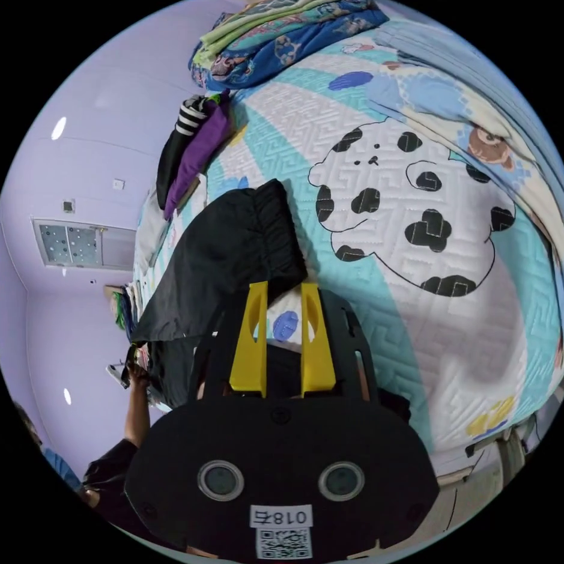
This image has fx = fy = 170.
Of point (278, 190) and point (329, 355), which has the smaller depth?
Point (329, 355)
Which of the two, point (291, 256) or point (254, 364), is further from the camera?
Point (291, 256)
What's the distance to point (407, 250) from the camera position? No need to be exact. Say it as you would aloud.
Twelve centimetres
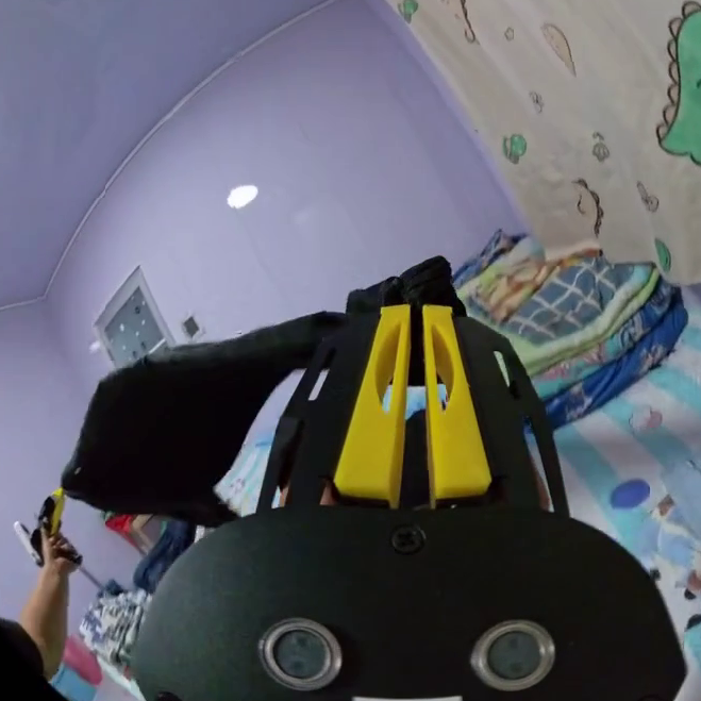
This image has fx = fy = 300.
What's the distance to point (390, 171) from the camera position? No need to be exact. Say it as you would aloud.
One hundred forty-five centimetres
